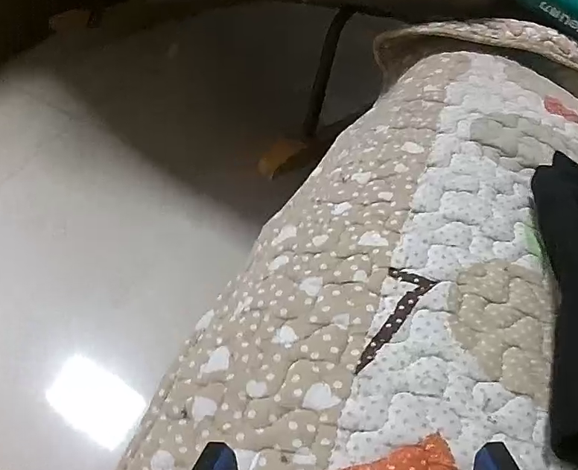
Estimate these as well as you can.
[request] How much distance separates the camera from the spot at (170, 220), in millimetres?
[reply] The depth is 647 millimetres.
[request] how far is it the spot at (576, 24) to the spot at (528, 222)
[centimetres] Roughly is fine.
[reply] Roughly 32 centimetres in a straight line.
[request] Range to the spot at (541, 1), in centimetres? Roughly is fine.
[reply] Close to 41 centimetres.
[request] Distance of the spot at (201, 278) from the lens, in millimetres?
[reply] 596 millimetres, roughly.
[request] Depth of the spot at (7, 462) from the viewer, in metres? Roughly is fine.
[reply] Approximately 0.40 metres.
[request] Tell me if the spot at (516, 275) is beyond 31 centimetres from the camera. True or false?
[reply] False
